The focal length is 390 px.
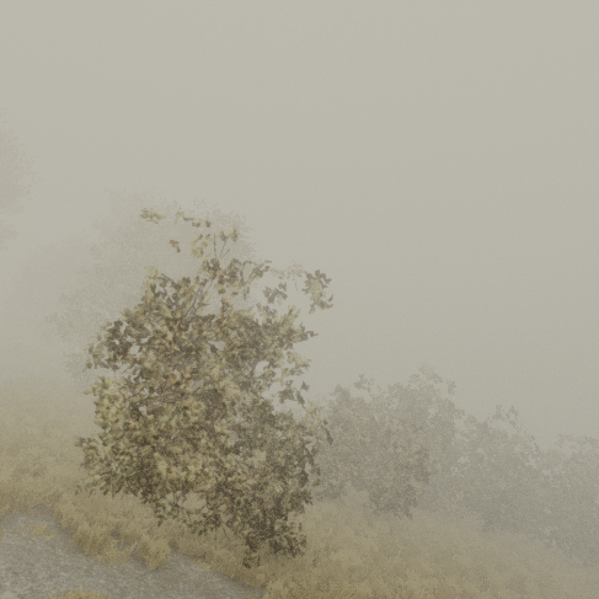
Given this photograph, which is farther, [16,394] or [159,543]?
[16,394]

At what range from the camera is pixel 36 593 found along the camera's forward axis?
17.5ft

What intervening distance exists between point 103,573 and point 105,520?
1319 mm

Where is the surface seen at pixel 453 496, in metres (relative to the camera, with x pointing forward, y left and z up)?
(22.26, -8.71, -11.22)

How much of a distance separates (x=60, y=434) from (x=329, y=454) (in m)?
9.63

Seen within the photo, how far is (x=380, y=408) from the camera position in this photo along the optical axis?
18850 mm

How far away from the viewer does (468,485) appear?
22014 mm

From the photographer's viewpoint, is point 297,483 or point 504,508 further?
point 504,508

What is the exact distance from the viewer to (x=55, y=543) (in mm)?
6708

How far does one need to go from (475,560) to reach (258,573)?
36.2 ft

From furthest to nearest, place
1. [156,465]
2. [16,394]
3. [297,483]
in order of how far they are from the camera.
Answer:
[16,394] > [297,483] > [156,465]

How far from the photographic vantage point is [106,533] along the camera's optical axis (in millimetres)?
7033

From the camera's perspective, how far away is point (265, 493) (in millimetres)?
8048

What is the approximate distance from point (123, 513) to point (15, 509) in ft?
6.60

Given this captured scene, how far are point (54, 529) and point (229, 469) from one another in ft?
10.8

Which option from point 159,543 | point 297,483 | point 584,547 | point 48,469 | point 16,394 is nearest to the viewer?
point 159,543

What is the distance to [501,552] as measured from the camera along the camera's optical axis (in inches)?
724

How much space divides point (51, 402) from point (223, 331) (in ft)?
46.1

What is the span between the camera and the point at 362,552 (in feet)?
38.1

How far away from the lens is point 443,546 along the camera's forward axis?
1471 centimetres

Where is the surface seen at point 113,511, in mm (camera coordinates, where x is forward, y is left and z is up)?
(7908, 3781, -4325)

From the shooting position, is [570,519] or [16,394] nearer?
[16,394]

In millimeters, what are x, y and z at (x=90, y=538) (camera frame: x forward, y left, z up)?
(6724, 3625, -4152)
